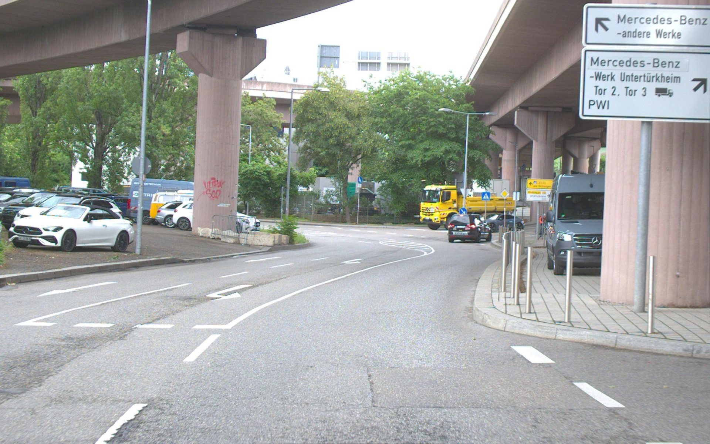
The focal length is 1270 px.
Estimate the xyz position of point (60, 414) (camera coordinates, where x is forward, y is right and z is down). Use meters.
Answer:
(9.56, -2.21, 1.47)

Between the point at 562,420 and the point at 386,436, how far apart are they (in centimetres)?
157

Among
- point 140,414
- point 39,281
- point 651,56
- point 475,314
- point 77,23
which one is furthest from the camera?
point 77,23

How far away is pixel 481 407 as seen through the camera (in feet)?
33.2

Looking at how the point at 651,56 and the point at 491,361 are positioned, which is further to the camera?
the point at 651,56

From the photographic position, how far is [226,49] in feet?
188

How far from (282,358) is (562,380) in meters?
3.28

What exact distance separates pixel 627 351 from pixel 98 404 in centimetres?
671

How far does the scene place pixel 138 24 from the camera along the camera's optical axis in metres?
63.3

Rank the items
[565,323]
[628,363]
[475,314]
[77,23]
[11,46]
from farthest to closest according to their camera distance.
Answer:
[11,46]
[77,23]
[475,314]
[565,323]
[628,363]

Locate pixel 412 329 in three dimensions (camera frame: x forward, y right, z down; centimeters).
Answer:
(1716, 82, 150)

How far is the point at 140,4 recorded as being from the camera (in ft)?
208

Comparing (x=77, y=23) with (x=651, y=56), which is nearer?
(x=651, y=56)

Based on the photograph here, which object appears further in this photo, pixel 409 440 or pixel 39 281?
pixel 39 281

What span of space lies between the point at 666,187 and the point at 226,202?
3972 centimetres

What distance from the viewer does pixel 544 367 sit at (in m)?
12.9

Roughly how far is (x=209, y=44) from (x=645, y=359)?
45.1 metres

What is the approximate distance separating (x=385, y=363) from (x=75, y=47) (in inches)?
2370

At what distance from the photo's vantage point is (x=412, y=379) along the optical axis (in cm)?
1187

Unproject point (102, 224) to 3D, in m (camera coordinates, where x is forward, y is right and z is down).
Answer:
(38.53, -7.59, 0.22)

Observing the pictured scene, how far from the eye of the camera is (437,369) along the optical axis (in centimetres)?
1268

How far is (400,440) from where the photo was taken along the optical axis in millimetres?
8643

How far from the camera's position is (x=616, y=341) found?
14531 millimetres
